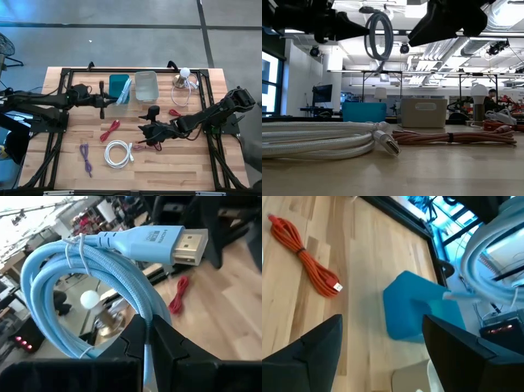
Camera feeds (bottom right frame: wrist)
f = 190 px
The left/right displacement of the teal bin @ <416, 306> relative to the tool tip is 10cm to the right.
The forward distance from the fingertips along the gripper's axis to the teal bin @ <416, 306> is 30cm.
